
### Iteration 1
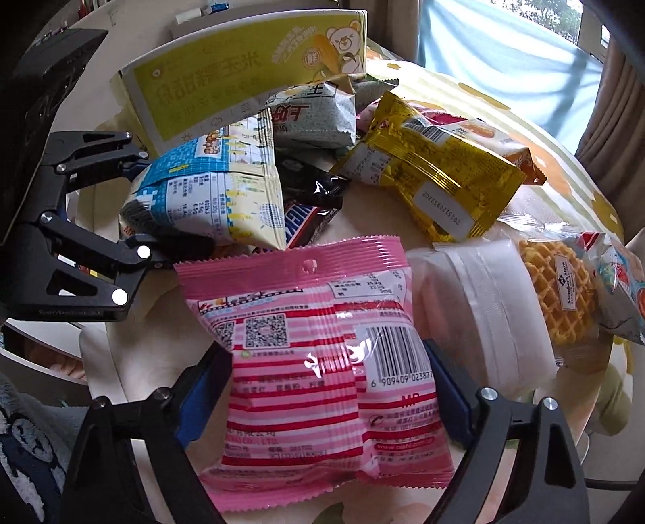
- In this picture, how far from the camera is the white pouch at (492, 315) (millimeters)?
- Roughly 93 mm.
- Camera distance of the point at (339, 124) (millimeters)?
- 125 mm.

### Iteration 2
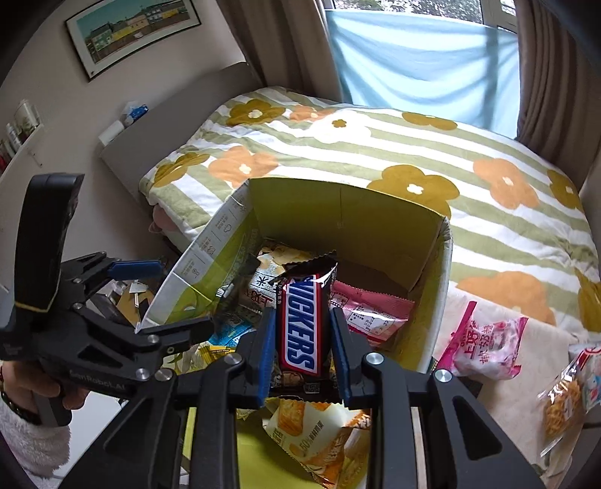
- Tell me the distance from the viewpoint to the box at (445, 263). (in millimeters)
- Roughly 173 mm.
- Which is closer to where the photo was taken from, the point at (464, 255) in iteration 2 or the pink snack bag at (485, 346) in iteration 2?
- The pink snack bag at (485, 346) in iteration 2, it seems.
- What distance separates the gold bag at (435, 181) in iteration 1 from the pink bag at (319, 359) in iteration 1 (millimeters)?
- About 121 mm apart.
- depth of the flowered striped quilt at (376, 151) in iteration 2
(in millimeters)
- Its depth is about 766 mm.
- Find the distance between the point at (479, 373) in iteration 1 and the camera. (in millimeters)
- Roughly 86 mm from the viewpoint.
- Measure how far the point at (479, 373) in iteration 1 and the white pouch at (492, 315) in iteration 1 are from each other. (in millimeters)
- approx 27 mm
